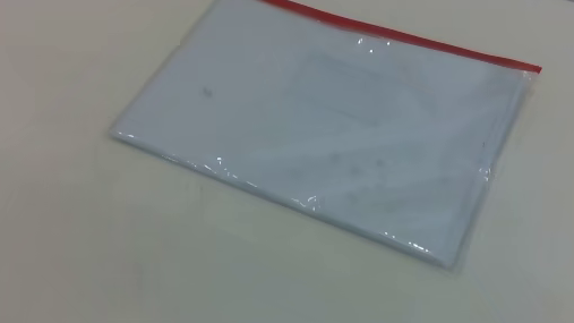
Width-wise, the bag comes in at 0.314m.
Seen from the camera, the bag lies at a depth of 0.609m.
